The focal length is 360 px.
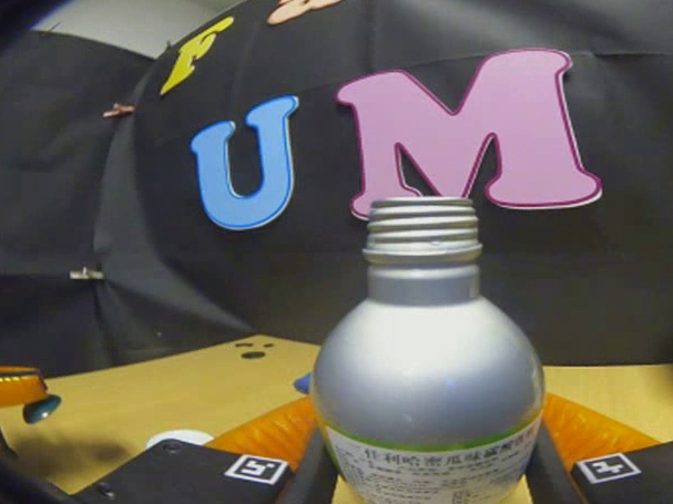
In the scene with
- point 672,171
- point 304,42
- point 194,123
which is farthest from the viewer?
point 194,123

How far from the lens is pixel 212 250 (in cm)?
76.4

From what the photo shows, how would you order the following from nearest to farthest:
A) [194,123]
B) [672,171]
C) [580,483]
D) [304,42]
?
[580,483]
[672,171]
[304,42]
[194,123]

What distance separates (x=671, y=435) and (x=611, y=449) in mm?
349

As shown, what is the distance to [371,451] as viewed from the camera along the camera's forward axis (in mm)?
71

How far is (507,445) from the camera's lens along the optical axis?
0.214 feet

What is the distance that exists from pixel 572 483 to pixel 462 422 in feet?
0.115

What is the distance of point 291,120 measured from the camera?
58.8cm

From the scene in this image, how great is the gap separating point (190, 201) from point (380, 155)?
1.601 feet

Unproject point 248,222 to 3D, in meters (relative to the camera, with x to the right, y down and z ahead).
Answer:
(-0.174, -0.066, 0.675)

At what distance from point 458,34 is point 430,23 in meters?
0.056

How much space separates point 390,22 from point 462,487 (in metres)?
0.648

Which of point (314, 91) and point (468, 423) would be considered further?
point (314, 91)

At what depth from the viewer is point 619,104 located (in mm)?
307

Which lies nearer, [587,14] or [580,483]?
[580,483]

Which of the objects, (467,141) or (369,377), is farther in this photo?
(467,141)

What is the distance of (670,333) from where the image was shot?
328 millimetres

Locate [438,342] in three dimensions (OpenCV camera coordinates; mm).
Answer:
(22, 23, 74)

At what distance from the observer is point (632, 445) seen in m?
0.055

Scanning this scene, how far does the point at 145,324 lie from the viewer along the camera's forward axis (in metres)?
0.754

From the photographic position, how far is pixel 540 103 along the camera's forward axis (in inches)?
14.63

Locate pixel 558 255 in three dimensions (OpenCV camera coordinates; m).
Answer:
(0.297, 0.004, 0.407)

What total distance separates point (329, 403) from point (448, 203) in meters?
0.063
